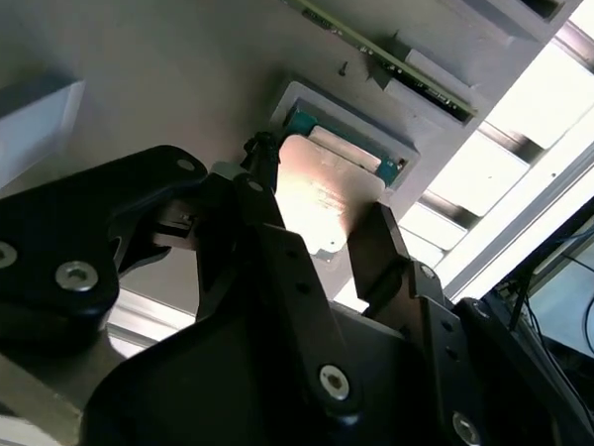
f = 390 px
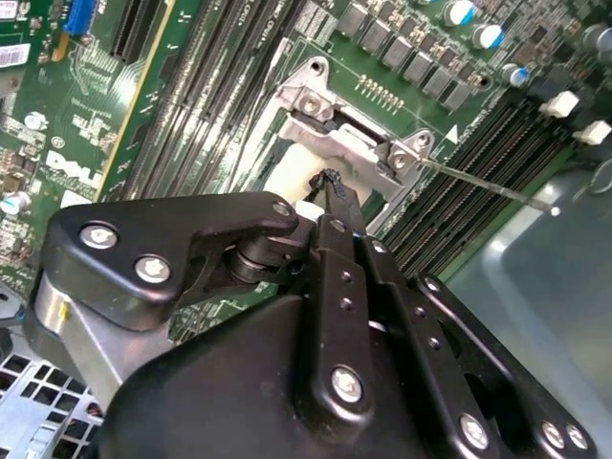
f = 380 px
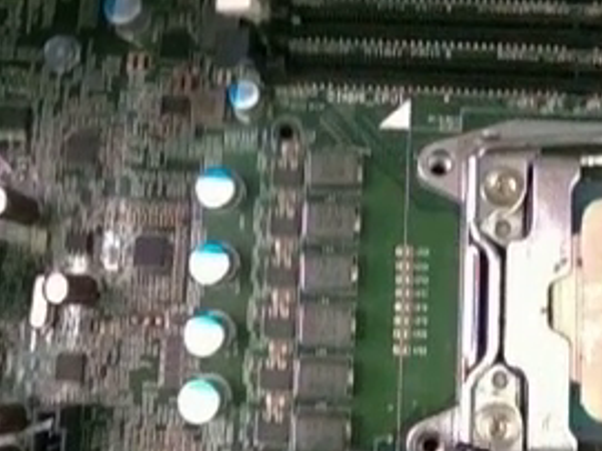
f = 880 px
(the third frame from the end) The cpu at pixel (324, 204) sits fifteen centimetres from the camera.
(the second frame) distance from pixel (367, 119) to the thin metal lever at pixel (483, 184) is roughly six centimetres
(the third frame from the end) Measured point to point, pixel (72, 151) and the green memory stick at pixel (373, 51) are thirteen centimetres apart.
